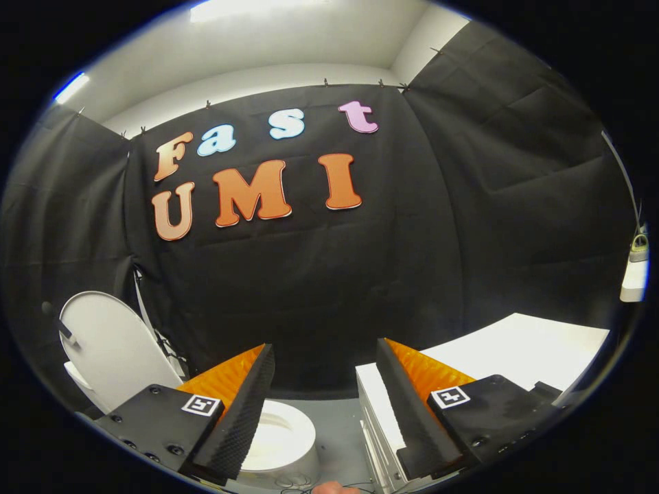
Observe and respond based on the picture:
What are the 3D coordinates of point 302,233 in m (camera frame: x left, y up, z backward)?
(0.117, 0.067, -0.955)

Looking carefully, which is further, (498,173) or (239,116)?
(239,116)

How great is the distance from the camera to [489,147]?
0.693 meters

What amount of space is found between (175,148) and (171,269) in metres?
0.858

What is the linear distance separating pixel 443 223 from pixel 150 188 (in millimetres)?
1691

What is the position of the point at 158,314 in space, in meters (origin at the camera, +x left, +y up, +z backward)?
(1.087, -0.492, -1.024)

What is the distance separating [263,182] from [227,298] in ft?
2.171

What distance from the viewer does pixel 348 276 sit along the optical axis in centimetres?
94.2

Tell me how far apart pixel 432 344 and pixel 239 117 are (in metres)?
1.752

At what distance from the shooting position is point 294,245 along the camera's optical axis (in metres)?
0.955

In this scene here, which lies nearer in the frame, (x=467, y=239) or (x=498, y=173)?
(x=498, y=173)

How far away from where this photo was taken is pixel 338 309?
94.4 cm

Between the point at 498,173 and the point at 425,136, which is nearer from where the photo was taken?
the point at 498,173

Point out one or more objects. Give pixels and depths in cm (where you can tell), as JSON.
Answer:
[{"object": "grey floor", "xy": [340, 421]}, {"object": "white worktop", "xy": [521, 346]}, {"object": "black cloth wall", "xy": [316, 274], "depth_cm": 94.7}, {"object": "toilet seat", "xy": [283, 439]}, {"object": "toilet lid", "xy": [106, 346]}]

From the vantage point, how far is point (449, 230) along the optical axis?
36.74 inches

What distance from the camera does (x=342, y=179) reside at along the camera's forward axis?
954 mm

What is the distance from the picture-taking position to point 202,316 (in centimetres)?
98.4

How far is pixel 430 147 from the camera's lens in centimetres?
95.3
